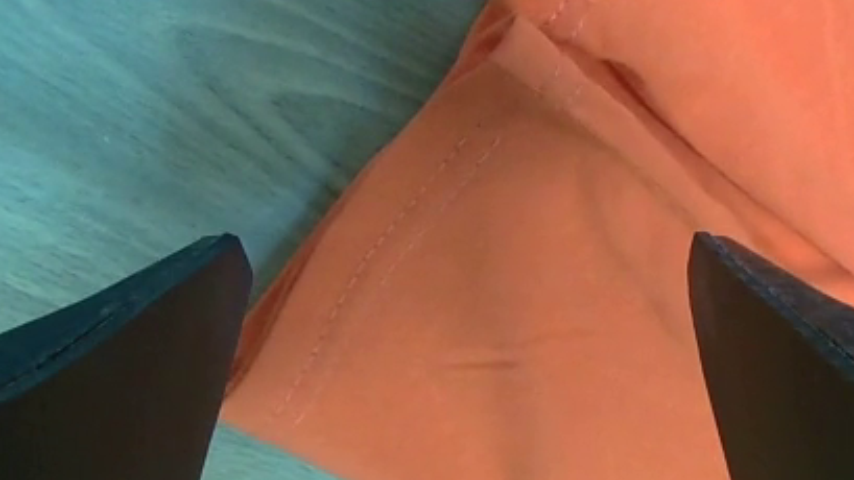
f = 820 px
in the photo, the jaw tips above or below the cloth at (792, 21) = below
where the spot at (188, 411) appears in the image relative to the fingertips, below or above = below
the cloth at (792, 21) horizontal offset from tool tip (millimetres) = right: 77
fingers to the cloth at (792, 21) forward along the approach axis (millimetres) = 68
